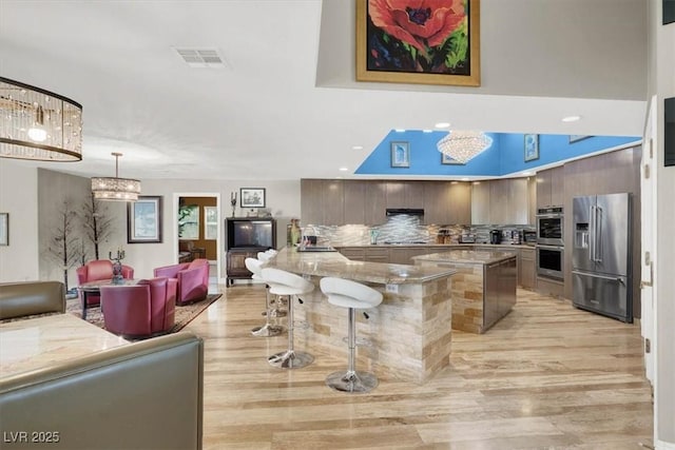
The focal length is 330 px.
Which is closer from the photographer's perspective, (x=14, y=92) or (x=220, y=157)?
(x=14, y=92)

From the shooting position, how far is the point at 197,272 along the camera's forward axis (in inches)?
217

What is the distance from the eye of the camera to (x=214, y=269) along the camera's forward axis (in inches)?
402

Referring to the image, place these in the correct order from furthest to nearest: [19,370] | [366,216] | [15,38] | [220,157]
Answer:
1. [366,216]
2. [220,157]
3. [15,38]
4. [19,370]

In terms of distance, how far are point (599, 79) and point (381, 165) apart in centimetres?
442

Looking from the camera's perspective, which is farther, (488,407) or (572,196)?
(572,196)

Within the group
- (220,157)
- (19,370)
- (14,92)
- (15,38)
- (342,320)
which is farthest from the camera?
(220,157)

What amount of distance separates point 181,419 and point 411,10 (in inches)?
113

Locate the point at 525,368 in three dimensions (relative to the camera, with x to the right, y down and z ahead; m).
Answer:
(1.75, 1.33, 3.10)

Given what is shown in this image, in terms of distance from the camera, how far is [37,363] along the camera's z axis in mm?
1295

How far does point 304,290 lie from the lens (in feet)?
10.2

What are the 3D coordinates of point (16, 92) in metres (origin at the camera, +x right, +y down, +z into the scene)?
(-1.47, -0.61, 1.53)

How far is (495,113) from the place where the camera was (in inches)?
115

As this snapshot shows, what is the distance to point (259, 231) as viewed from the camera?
7.37m

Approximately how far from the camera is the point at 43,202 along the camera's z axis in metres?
5.95

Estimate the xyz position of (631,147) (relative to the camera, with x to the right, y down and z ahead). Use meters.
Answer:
(3.93, -1.04, 4.45)

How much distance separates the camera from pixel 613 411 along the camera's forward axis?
2404 mm

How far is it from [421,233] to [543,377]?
4.96 meters

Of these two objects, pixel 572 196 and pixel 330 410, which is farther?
pixel 572 196

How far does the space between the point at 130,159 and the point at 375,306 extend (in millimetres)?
4680

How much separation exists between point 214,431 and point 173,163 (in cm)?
465

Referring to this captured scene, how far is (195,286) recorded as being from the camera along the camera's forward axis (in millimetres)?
5504

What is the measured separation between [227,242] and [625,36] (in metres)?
6.85
